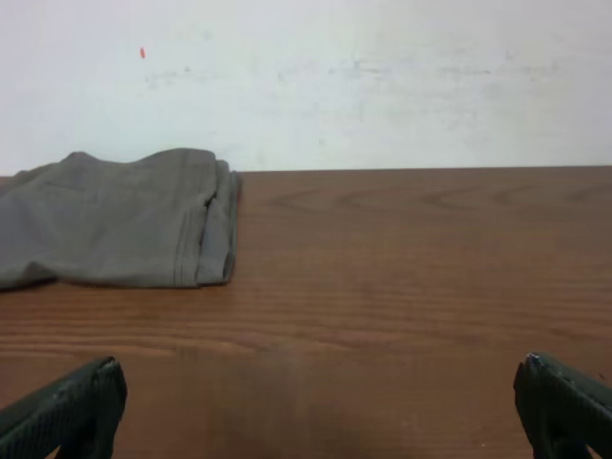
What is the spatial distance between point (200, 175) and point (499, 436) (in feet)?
1.295

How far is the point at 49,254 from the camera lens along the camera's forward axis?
14.94 inches

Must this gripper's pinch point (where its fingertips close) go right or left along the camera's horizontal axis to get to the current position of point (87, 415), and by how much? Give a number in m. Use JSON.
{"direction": "left", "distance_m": 0.045}

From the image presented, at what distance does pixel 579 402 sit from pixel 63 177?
0.535m

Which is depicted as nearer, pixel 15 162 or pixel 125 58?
pixel 125 58

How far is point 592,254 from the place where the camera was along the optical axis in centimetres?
41.8

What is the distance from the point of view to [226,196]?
1.551ft

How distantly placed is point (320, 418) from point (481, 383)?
11.8 cm

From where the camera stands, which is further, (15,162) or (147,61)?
(15,162)

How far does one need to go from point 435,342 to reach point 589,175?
1.439 ft

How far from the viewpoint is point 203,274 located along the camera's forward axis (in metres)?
0.378

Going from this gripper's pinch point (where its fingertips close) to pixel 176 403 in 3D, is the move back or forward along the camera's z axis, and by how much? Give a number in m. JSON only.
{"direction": "forward", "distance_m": 0.189}

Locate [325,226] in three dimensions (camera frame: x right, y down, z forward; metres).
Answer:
(0.023, -0.004, 0.478)

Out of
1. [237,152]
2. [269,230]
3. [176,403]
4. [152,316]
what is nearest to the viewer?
[176,403]

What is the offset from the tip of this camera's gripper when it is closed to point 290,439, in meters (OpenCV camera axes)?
(-0.013, 0.098, 0.164)

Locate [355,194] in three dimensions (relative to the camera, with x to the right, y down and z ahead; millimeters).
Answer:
(65, -46, 547)

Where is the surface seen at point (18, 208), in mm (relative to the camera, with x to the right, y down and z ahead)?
(-289, -21, 424)

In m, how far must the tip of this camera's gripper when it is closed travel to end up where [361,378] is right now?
0.218

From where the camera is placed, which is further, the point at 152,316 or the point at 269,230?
the point at 269,230

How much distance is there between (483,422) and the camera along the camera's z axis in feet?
0.865

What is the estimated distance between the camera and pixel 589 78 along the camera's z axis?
0.544 m

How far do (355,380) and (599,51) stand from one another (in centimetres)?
54.4

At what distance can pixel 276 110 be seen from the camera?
1.872 feet

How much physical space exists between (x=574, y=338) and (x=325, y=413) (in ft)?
0.693

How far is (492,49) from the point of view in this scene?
0.527 m

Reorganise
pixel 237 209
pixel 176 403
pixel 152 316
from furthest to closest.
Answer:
pixel 237 209
pixel 152 316
pixel 176 403

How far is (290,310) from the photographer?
361mm
